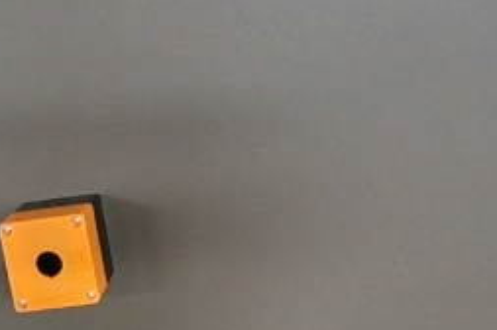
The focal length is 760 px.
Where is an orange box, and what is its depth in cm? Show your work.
Position in the image: (57, 256)
Edge pixels: (6, 263), (106, 245)
Span in pixels = sqrt((106 - 6)**2 + (263 - 245)**2) = 102 px
True span ~ 8.2 cm
Depth = focal length * true span / span in pixels = 760 * 8.2 / 102 = 61.1 cm
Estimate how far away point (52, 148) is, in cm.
66.7
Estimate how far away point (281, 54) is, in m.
0.648
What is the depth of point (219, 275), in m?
0.683
